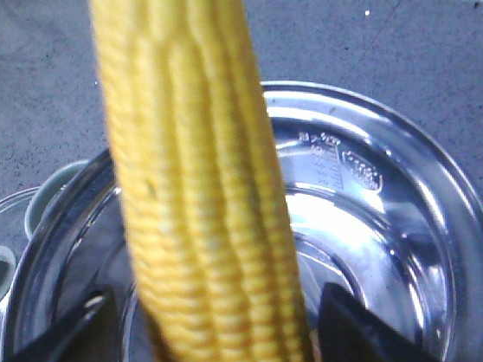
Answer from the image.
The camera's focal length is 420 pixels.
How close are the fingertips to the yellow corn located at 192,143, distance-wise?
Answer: Around 2.0 inches to the yellow corn located at 192,143.
